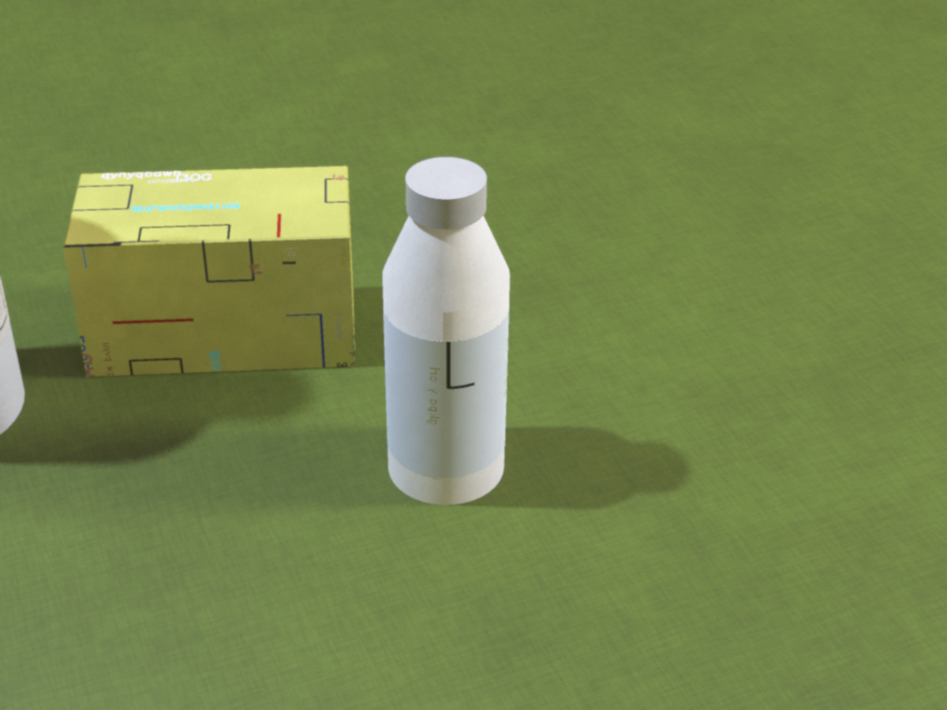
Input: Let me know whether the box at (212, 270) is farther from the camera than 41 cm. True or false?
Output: true
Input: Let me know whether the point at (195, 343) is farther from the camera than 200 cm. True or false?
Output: false
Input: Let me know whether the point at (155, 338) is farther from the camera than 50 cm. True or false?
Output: true
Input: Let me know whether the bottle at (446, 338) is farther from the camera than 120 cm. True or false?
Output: false
